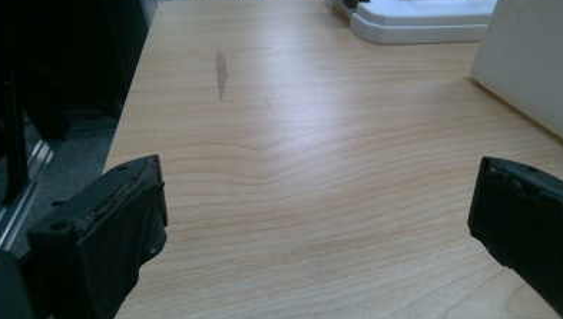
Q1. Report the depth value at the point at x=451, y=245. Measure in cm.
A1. 15.0 centimetres

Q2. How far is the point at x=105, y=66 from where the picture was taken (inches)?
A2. 43.6 inches

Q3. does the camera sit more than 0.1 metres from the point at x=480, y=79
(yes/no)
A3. yes

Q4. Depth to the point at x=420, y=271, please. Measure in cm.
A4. 14.0 centimetres

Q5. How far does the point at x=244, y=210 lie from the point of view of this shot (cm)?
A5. 16.5 centimetres

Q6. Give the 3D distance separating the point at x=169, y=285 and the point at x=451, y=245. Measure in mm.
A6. 133 millimetres

